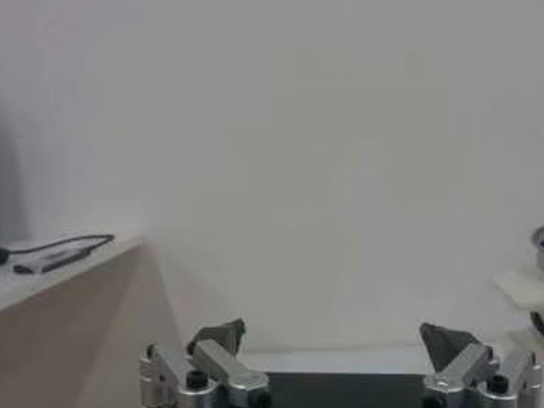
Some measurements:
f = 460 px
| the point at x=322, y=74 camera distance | 670 mm |
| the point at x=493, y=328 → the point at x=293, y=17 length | 553 mm |
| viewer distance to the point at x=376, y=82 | 657 mm |
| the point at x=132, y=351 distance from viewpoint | 770 mm |
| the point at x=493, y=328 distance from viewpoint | 662 mm |
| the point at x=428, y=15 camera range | 636 mm |
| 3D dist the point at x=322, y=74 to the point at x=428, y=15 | 170 mm |
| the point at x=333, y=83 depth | 668 mm |
